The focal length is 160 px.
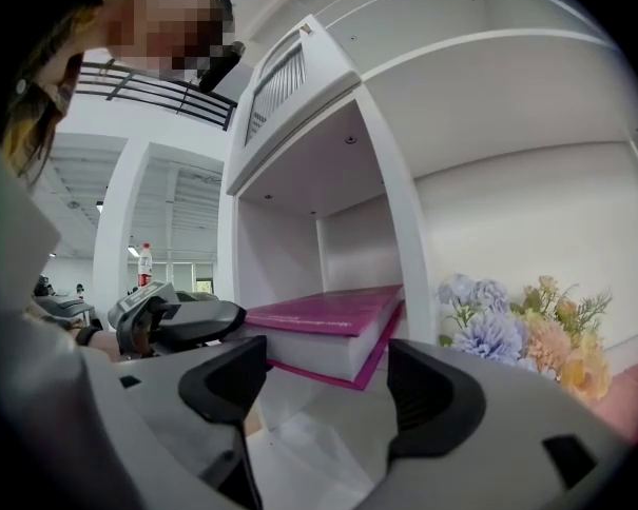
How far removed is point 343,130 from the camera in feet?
0.511

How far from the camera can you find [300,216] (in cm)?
39.4

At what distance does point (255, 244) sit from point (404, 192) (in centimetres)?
26.8

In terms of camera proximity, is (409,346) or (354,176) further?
(354,176)

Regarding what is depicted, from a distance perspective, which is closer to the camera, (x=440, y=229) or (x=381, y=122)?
(x=381, y=122)

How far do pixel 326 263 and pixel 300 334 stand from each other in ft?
1.132

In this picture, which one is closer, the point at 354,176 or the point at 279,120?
the point at 279,120

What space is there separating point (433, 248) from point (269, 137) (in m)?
0.332

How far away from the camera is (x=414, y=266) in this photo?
0.293 feet

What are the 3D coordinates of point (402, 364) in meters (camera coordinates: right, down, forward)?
(0.048, 0.064, 0.075)

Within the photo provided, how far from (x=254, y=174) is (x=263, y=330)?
235mm

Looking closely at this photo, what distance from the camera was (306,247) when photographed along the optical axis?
39.5cm

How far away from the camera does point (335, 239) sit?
413 mm

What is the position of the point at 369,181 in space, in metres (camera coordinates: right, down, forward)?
(0.092, -0.135, 0.270)

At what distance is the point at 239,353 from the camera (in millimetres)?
75

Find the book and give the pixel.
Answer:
[326, 321]

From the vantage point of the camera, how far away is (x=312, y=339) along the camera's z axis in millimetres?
82

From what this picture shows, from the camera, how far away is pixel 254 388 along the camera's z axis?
0.081 metres
